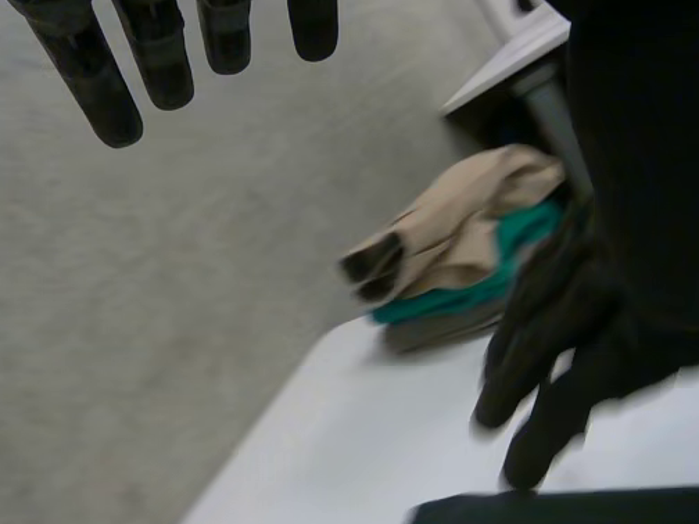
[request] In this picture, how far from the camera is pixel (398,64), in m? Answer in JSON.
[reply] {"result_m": 1.632}
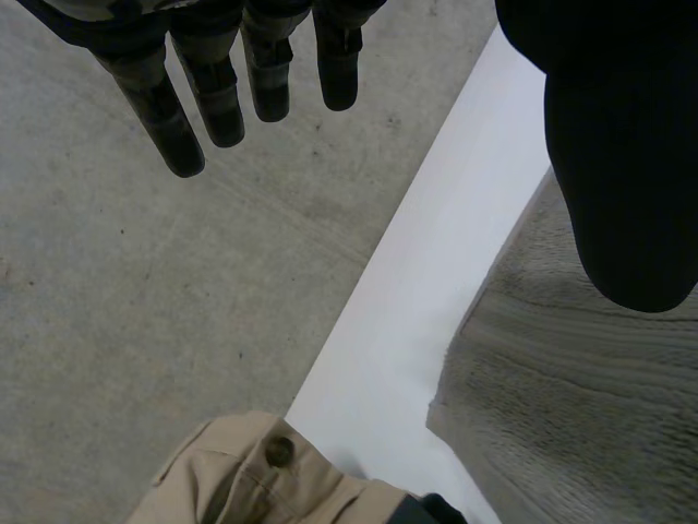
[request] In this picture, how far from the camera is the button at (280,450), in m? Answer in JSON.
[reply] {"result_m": 0.268}
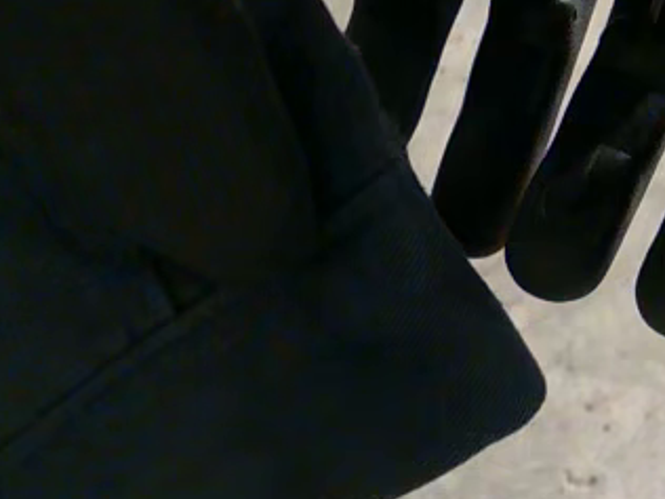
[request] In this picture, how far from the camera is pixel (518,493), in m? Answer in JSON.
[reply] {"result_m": 0.616}
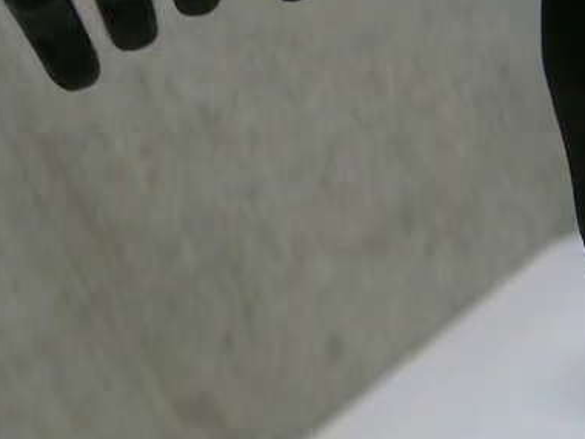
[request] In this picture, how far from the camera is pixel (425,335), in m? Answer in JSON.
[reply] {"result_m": 0.811}
